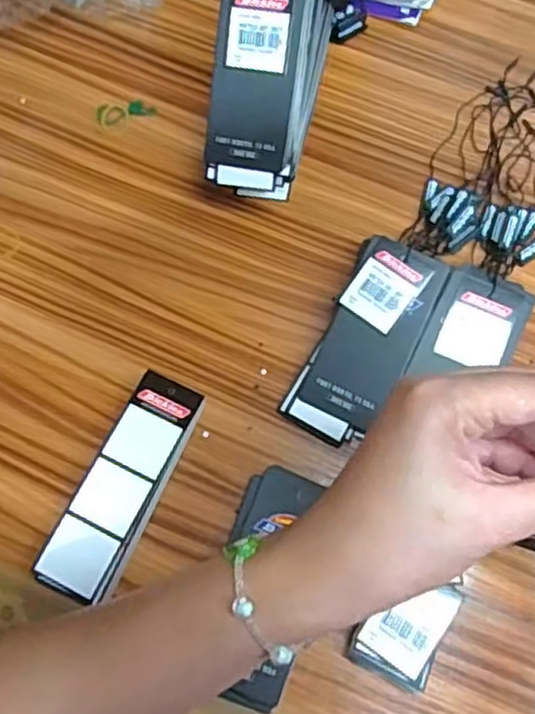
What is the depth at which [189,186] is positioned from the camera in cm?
48.2

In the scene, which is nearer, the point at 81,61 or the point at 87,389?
the point at 87,389

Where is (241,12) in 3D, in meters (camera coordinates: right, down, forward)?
(-0.015, -0.199, 0.396)

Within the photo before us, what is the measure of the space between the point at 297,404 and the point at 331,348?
3.8 cm

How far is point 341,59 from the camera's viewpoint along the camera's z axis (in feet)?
1.62

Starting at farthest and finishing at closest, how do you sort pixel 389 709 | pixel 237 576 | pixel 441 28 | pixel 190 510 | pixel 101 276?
pixel 441 28, pixel 101 276, pixel 190 510, pixel 389 709, pixel 237 576

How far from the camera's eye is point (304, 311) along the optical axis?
1.472 ft

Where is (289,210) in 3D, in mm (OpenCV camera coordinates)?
(15, -99, 472)

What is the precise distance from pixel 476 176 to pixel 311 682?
12.61 inches

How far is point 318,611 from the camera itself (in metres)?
0.25

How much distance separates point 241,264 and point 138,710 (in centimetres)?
26.7

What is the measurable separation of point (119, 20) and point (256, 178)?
0.21m

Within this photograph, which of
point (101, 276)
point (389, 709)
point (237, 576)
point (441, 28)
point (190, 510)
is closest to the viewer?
point (237, 576)

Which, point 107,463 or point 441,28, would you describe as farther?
point 441,28

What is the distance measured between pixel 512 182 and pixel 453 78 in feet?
0.31

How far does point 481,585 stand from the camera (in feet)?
1.29

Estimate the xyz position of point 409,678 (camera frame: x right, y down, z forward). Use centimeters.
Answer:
(7.1, 15.9, 36.4)

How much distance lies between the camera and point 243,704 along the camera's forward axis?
36.7cm

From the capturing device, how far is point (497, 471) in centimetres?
28.7

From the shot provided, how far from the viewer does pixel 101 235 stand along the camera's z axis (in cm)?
47.1

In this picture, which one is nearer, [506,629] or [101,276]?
[506,629]

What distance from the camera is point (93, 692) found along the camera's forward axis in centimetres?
27.6

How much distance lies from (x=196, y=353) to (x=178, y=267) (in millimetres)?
62
